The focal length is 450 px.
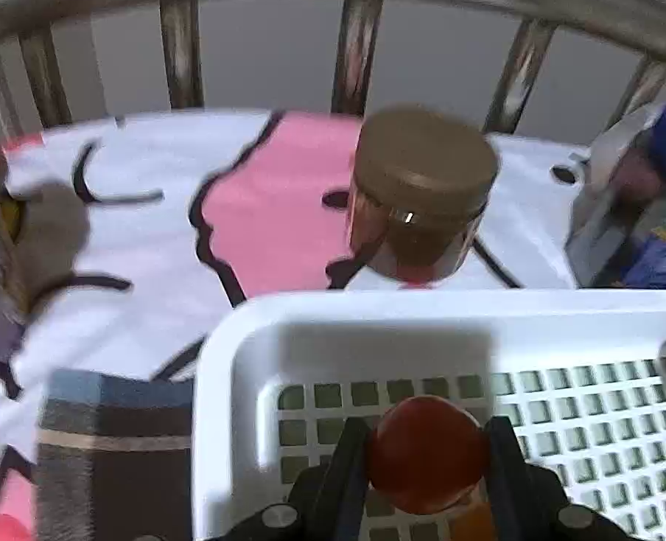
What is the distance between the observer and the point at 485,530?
126 millimetres

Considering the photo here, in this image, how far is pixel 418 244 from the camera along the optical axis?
0.218 m

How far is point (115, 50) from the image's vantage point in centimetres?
124.6

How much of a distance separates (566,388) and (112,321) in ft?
0.756

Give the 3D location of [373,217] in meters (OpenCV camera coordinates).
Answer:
(0.019, -0.026, 0.219)

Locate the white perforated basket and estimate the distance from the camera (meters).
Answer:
(256, 351), 0.180 meters

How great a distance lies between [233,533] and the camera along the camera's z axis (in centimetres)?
7.4

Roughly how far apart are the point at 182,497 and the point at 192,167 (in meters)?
0.208

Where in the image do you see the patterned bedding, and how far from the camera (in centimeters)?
[152,190], 28.0 centimeters

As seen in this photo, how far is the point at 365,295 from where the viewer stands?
0.618 ft

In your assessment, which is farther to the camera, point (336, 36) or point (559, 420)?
point (336, 36)

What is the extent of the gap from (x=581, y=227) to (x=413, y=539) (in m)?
0.208

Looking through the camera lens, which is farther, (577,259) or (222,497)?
(577,259)

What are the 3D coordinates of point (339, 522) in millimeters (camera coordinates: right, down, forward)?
(0, 46, 75)

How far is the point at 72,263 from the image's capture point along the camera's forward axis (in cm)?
24.1

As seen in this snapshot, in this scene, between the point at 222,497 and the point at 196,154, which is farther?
the point at 196,154

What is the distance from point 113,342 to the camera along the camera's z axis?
0.683 ft

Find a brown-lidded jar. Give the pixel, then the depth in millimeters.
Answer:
[421, 190], 196 millimeters

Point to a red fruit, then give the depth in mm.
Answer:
[425, 455], 96 mm

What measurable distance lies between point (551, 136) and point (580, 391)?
0.955 ft

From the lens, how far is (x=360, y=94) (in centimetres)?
36.5
